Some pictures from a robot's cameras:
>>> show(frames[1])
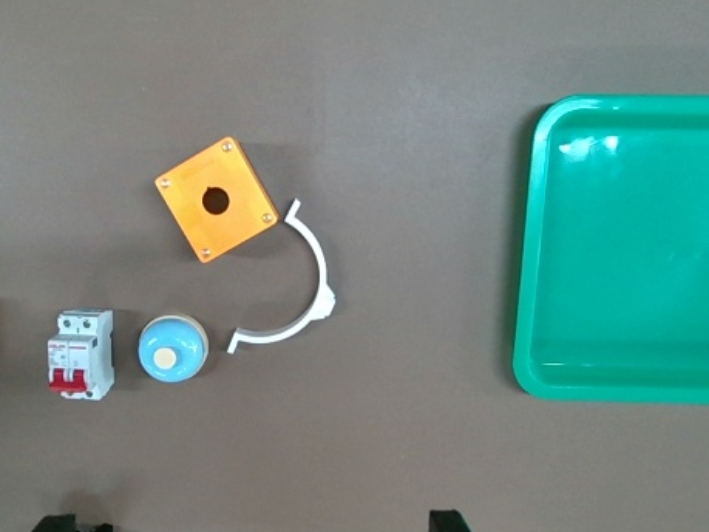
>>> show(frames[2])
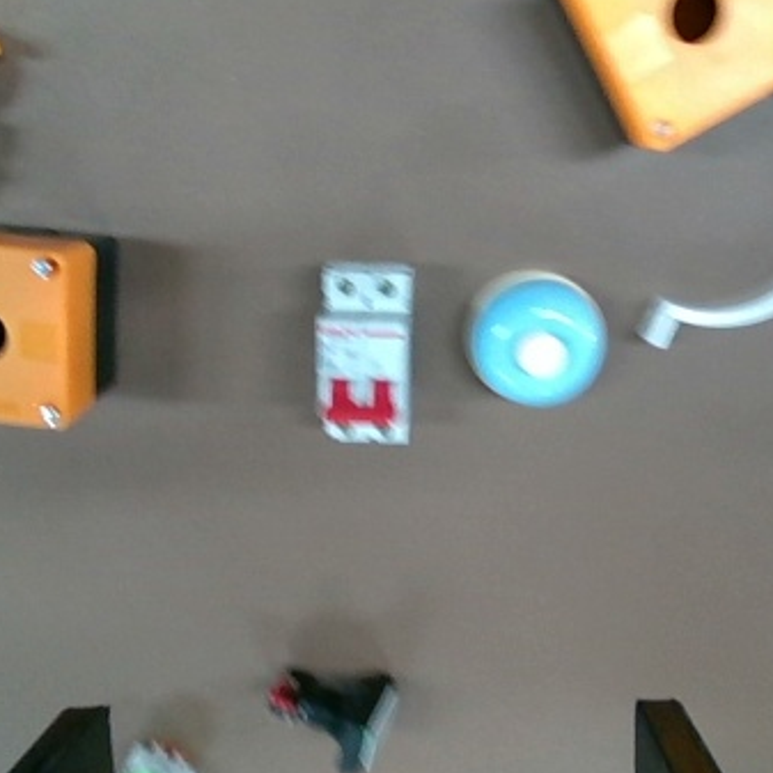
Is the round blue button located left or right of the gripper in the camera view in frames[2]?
right
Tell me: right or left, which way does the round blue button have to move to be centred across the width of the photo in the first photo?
right
